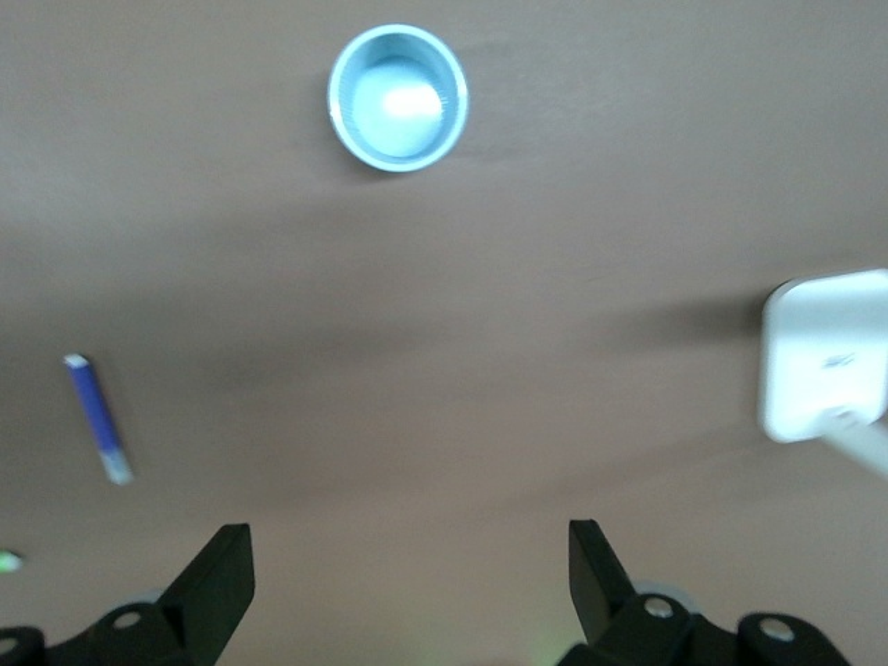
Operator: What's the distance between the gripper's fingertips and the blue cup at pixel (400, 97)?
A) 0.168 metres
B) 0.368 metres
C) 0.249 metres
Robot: B
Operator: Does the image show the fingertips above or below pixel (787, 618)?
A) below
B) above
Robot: B
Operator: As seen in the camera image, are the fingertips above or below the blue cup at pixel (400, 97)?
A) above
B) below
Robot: B
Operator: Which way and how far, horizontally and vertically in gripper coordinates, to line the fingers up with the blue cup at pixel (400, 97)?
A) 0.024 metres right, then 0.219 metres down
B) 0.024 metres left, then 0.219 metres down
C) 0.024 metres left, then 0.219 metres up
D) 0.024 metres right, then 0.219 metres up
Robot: C
